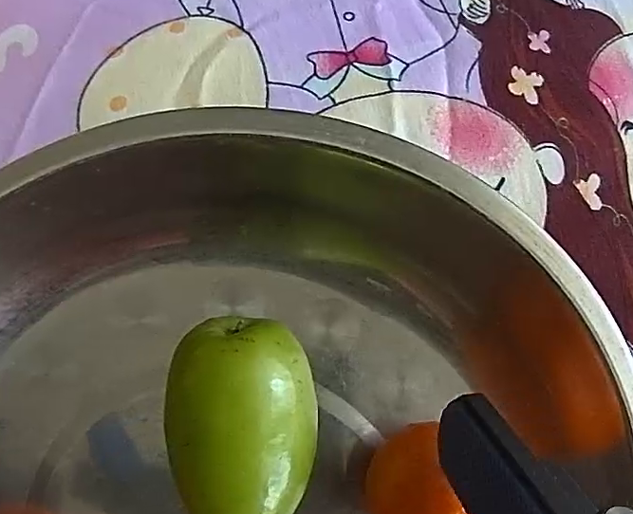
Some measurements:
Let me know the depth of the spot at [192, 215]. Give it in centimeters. about 15.6cm
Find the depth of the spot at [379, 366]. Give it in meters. about 0.160m
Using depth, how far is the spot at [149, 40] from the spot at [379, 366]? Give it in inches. about 5.0in
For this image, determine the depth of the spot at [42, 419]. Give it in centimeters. about 15.0cm
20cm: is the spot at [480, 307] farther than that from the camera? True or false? false
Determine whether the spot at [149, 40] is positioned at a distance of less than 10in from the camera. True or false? true
